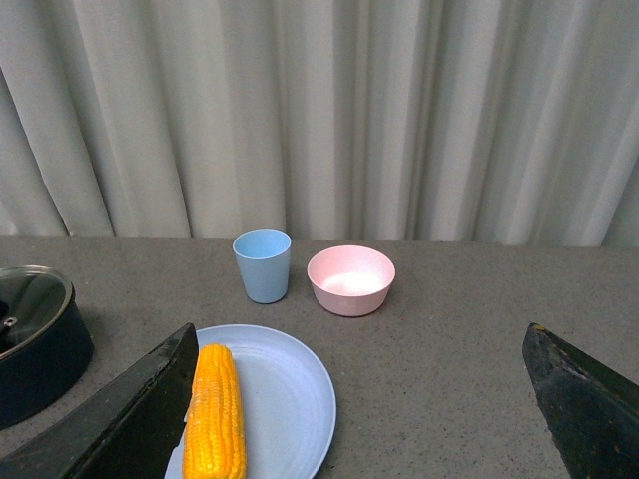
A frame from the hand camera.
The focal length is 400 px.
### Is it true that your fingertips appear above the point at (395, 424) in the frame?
yes

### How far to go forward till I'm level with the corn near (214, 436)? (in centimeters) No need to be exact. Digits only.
12

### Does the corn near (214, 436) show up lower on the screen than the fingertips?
yes

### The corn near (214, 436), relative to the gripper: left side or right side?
left

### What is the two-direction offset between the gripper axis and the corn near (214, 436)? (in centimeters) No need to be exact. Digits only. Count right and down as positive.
(-9, 23)

